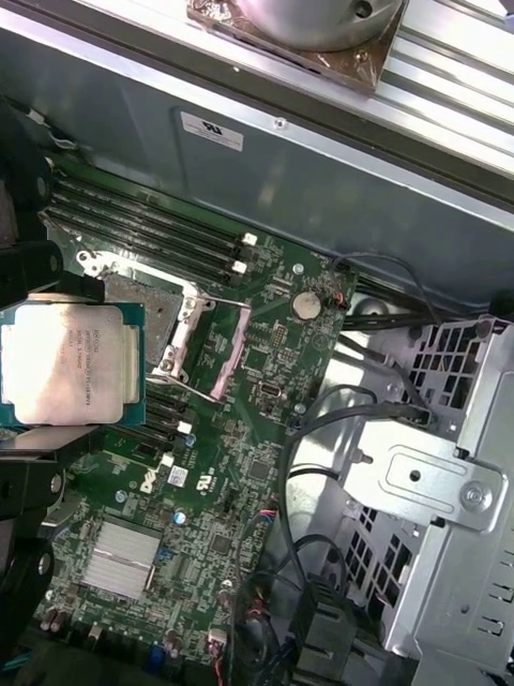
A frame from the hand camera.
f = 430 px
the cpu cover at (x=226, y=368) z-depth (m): 0.302
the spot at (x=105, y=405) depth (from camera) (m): 0.154
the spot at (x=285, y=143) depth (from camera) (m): 0.165
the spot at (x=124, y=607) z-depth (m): 0.295
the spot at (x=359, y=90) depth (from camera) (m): 0.334
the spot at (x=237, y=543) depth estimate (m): 0.302
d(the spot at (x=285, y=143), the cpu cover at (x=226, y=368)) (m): 0.171
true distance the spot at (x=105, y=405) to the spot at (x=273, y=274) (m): 0.182
